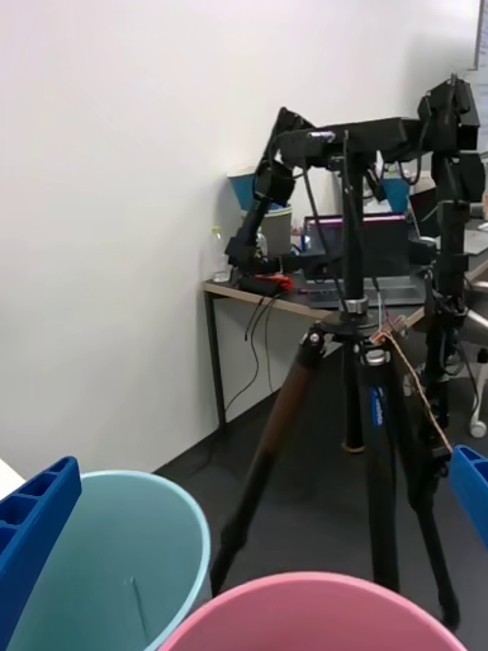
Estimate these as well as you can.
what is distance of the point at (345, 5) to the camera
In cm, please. 214.5 cm, roughly.
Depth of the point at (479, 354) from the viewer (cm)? I'd say 222.4 cm.
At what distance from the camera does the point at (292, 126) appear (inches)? It's roughly 31.4 in from the lens.
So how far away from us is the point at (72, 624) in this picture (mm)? About 390 mm from the camera.
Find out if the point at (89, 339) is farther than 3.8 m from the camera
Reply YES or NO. NO
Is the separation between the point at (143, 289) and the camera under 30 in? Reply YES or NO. NO
